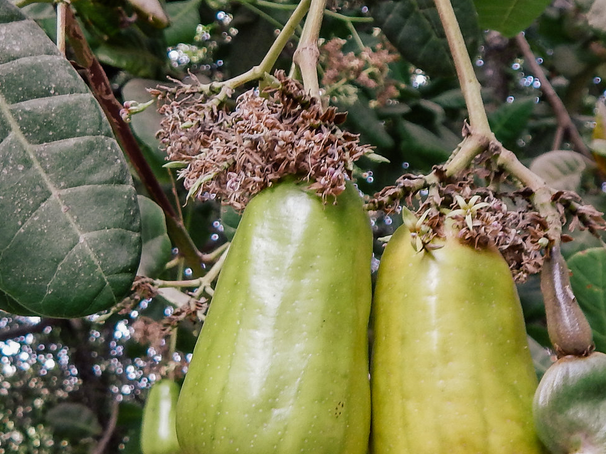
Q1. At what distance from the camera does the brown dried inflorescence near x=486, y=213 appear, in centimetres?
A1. It's about 21.2 centimetres away.

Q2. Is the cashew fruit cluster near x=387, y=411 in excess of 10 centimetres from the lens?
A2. Yes.

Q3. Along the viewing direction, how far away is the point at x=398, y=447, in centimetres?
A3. The camera is 20.2 centimetres from the point at x=398, y=447.

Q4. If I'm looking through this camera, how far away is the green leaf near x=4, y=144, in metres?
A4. Somewhere near 0.219 metres.

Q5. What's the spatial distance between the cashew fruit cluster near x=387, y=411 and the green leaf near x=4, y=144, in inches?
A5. Around 4.1 inches, point to point.

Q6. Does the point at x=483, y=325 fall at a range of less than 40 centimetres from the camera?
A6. Yes.

